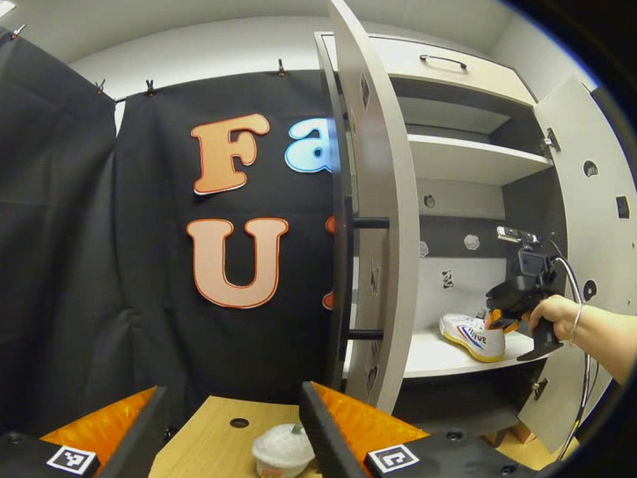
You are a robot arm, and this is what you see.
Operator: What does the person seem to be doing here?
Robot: Handling a shoe in a cabinet with a gripper
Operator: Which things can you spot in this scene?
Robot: There is an open cabinet, a shoe, a hand holding a gripper, large cut-out letters, a black curtain and a whitish object on a wooden surface.
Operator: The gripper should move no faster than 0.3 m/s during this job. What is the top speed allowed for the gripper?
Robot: 0.3 m/s
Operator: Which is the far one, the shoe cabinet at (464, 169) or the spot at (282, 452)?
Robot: shoe cabinet
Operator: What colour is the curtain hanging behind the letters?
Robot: The curtain is black.
